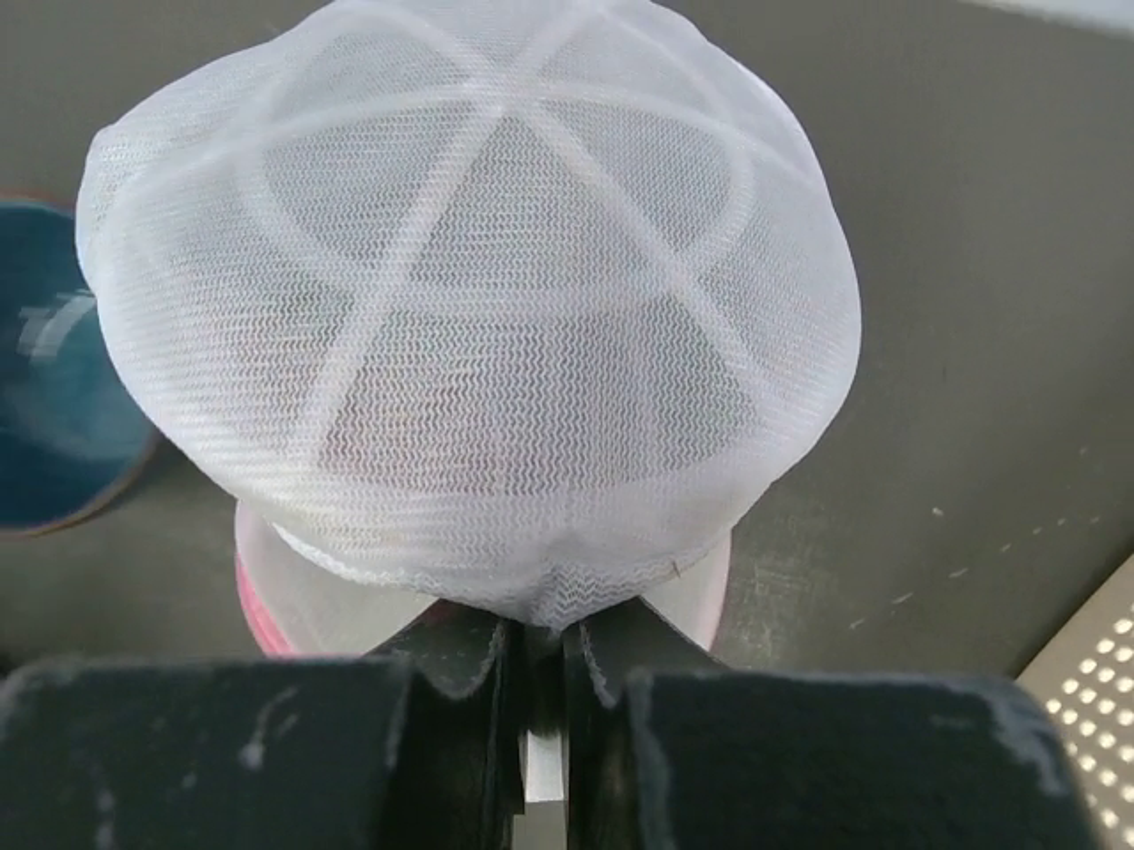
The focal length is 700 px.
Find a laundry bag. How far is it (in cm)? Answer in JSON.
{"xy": [470, 319], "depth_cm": 8.7}
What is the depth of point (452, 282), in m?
0.09
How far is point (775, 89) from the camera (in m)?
0.32
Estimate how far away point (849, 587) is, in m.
0.32
